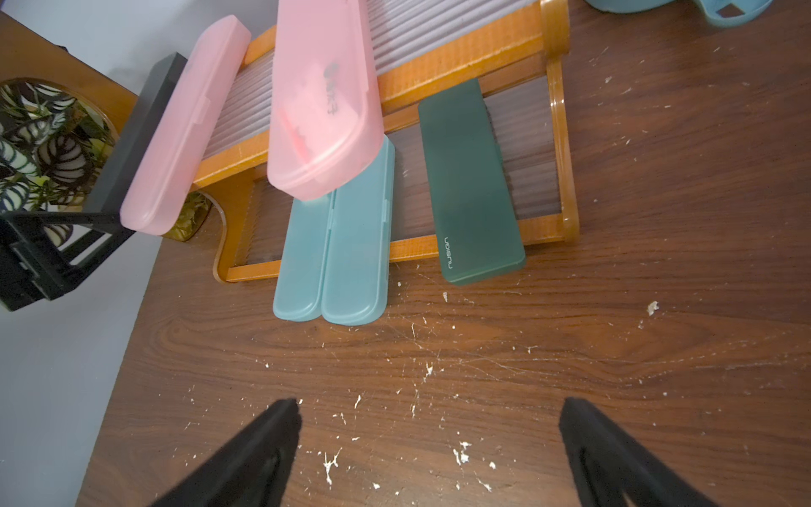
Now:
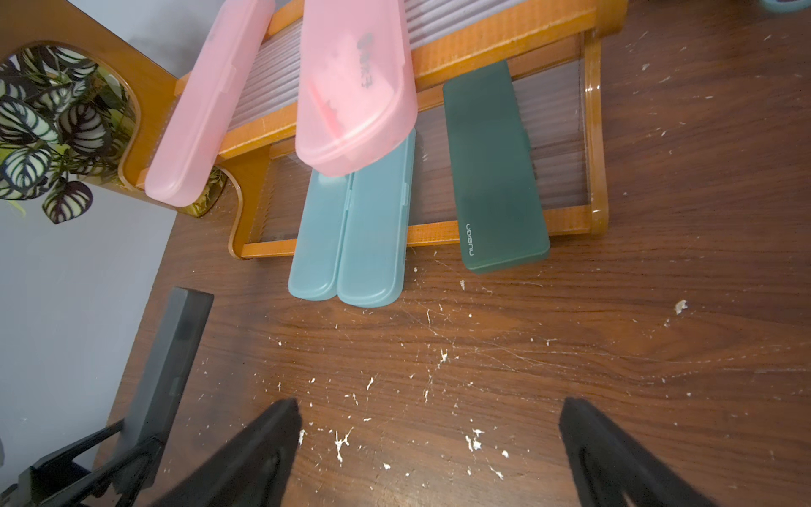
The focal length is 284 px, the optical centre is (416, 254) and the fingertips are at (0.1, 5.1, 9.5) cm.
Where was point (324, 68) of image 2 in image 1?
[294, 96]
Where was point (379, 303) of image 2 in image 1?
[364, 320]
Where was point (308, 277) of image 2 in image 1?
[293, 298]
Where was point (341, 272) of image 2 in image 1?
[325, 291]
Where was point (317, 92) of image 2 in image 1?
[287, 119]
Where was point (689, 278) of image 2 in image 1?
[659, 280]
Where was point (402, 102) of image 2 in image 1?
[367, 126]
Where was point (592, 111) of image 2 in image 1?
[558, 124]
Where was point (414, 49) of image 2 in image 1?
[380, 75]
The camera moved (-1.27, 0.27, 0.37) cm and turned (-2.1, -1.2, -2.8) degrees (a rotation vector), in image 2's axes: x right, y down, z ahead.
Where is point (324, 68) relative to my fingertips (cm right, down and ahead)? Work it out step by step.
Same point in image 1: (294, 96)
Lens distortion: small, but non-square pixels can throw off triangulation
Depth: about 17.3 cm
Right of the camera: about -5.6 cm
Down from the camera: about -10.6 cm
Offset = (right, down, depth) - fingertips = (-5.6, -10.6, 17.3) - (0.1, 5.1, 9.5) = (-5.7, -15.7, 7.8) cm
If I closed now, would that point be between the fingertips? no
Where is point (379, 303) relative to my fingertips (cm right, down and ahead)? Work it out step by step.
Same point in image 1: (364, 320)
Lens distortion: small, but non-square pixels can throw off triangulation
Depth: about 28.0 cm
Right of the camera: about -3.6 cm
Down from the camera: about 4.5 cm
Offset = (right, down, depth) - fingertips = (-3.6, 4.5, 28.0) - (0.1, 5.1, 9.5) = (-3.7, -0.6, 18.5) cm
If I closed now, would that point be between the fingertips? no
